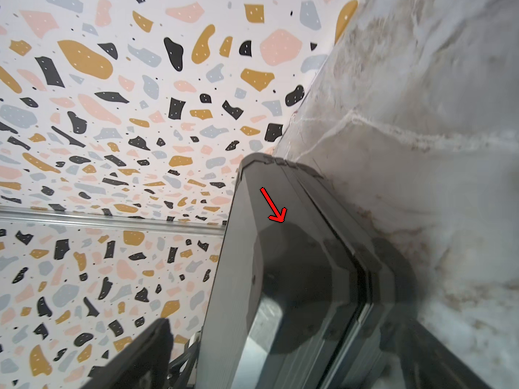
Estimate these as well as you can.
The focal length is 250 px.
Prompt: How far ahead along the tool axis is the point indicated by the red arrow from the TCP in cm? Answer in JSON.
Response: {"estimate_cm": 7.3}

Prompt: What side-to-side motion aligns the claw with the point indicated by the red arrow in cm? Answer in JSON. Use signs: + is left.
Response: {"left_cm": 0.4}

